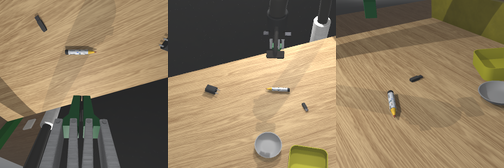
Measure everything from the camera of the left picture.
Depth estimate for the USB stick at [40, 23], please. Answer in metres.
0.258 metres, roughly.
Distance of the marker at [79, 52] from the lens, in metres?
0.293 metres, roughly.
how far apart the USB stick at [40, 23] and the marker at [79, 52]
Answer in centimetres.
Straight line: 14.0 centimetres.
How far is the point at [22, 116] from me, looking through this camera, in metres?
Close to 0.516 metres.
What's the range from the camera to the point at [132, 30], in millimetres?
Maybe 271 millimetres.
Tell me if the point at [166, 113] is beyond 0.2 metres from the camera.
Yes
